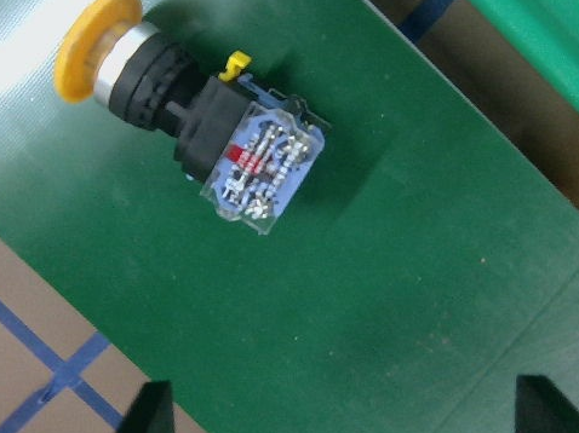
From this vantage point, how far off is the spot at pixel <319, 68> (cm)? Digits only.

20.8

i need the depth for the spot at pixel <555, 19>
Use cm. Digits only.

22.3

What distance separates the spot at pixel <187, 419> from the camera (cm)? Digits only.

28.5

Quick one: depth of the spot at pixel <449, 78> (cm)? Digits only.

23.2

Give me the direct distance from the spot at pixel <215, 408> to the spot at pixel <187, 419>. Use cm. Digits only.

4.6

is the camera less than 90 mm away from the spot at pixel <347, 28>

No.

